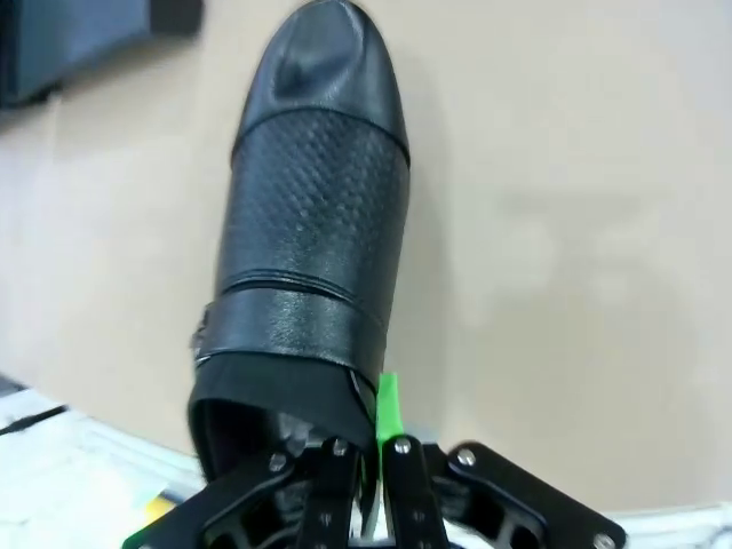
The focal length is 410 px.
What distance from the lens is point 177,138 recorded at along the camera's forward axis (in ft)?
0.94

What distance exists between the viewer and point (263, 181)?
0.444 ft

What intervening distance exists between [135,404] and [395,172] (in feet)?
1.09

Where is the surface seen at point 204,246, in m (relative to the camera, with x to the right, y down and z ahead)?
(-0.120, -0.026, 0.289)

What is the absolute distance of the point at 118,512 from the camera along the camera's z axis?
1.628 ft

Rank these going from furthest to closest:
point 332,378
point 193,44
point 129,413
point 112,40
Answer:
point 129,413, point 193,44, point 112,40, point 332,378

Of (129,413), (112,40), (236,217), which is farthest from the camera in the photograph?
(129,413)

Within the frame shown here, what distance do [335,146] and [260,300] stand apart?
57mm

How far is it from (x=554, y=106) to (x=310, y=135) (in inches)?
6.21

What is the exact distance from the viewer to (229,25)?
26.6 centimetres

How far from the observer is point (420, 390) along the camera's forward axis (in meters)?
0.25

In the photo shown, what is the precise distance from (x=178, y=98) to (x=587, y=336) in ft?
1.10

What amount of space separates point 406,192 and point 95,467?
2.404 feet

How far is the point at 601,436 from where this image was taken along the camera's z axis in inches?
8.70

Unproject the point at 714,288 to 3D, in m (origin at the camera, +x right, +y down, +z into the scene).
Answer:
(0.212, 0.004, 0.191)

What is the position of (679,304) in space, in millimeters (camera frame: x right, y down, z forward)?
(187, 14, 199)

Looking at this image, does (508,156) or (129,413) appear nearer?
(508,156)

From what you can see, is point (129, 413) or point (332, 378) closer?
point (332, 378)

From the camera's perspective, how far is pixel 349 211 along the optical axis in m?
0.13

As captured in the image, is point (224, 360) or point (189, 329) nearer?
point (224, 360)

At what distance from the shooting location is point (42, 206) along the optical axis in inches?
13.97

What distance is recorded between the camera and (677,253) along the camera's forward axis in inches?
7.77

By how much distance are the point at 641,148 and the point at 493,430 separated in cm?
19.5
